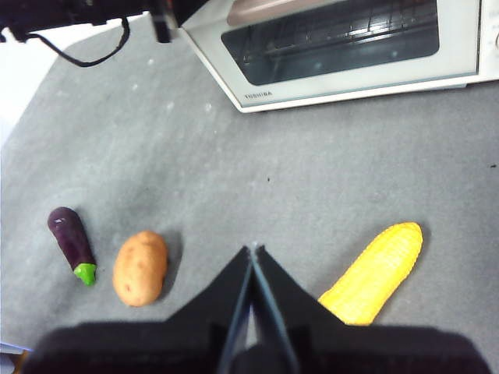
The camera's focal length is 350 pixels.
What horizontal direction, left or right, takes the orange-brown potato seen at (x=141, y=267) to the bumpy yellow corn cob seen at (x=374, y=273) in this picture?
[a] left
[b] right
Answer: [b]
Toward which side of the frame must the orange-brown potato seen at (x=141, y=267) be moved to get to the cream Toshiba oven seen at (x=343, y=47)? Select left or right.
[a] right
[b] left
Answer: [a]
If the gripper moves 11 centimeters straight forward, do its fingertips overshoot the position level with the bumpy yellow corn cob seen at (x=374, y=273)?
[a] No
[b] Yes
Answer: [a]
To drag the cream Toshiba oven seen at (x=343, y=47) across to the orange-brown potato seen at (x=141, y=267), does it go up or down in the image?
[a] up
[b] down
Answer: [b]
